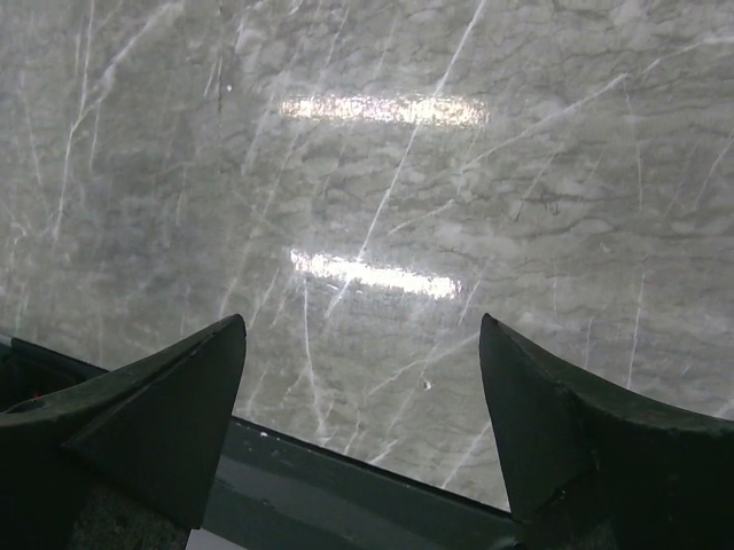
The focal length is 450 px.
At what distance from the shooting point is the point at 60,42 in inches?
14.64

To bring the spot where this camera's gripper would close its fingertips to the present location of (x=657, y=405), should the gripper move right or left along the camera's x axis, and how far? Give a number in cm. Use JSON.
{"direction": "right", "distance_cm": 5.5}

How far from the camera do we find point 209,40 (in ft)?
1.03

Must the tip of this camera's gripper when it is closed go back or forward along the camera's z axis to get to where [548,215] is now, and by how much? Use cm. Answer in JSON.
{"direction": "forward", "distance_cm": 9.9}

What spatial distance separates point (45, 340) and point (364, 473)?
364 millimetres

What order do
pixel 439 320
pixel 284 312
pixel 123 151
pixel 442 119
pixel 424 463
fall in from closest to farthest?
pixel 442 119, pixel 439 320, pixel 424 463, pixel 284 312, pixel 123 151

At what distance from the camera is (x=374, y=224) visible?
29.0 centimetres

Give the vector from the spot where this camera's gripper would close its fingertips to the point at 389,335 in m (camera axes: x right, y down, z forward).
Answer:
(0.014, 0.023, 0.151)

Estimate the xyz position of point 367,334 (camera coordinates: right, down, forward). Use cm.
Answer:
(-0.6, 4.1, 30.6)

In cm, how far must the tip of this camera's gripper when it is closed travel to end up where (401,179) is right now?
15.0

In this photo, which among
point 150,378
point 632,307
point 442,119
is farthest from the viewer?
point 442,119

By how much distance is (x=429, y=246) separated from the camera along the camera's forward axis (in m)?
0.28

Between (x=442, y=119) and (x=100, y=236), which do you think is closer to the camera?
(x=442, y=119)

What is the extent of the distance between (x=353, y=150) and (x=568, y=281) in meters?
0.15

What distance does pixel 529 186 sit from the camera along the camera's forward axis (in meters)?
0.25

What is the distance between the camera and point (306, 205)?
0.31m

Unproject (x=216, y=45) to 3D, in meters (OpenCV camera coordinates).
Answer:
(-0.112, -0.159, 0.312)

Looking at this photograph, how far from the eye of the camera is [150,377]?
94mm

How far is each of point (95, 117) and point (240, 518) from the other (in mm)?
359

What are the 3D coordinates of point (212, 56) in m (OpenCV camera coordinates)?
(-0.115, -0.152, 0.315)

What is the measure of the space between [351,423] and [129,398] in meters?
0.26

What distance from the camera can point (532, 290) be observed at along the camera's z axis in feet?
0.85

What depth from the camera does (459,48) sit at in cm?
25.0

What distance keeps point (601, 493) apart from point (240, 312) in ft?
1.02

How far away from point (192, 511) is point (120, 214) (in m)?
0.34

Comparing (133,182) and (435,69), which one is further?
(133,182)

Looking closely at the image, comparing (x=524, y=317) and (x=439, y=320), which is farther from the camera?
(x=439, y=320)
